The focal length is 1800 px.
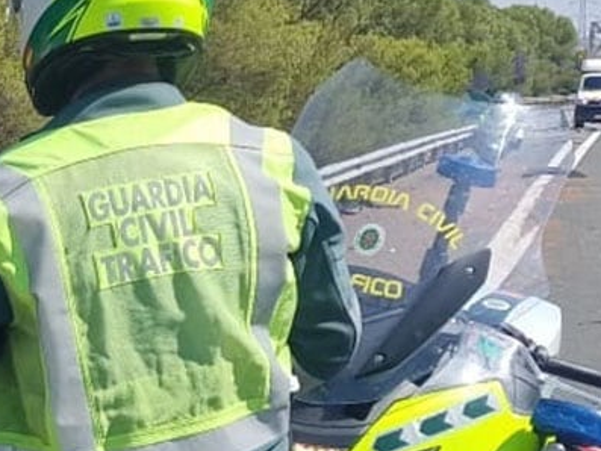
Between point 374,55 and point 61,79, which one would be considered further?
point 374,55

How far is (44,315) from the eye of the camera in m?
2.52

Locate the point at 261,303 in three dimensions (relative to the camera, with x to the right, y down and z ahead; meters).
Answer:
(-0.06, 0.12, 2.69)

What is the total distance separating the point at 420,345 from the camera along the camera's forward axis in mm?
3633

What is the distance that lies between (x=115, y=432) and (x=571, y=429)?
1188 millimetres

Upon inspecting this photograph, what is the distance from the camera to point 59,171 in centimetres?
256

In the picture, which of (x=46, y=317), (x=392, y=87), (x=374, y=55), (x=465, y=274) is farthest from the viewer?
(x=374, y=55)

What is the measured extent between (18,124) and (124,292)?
13.3 metres

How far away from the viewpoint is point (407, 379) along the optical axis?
3652 mm

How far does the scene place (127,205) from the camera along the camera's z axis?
2562mm

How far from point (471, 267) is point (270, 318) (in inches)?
40.2

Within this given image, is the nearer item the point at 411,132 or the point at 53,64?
the point at 53,64

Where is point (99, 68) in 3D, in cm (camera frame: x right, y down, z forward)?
(-30, -24, 274)

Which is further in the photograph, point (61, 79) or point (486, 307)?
point (486, 307)

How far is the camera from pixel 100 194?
8.40ft

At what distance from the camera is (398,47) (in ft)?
111

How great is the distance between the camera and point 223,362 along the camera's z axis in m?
2.62

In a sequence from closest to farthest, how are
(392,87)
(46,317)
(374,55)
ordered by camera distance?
(46,317)
(392,87)
(374,55)

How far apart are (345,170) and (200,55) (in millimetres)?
1163

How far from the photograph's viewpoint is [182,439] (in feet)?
8.44

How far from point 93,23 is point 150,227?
0.34m

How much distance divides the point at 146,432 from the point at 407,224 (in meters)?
1.46

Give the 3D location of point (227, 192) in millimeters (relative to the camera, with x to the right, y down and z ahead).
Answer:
(-106, -47, 2636)
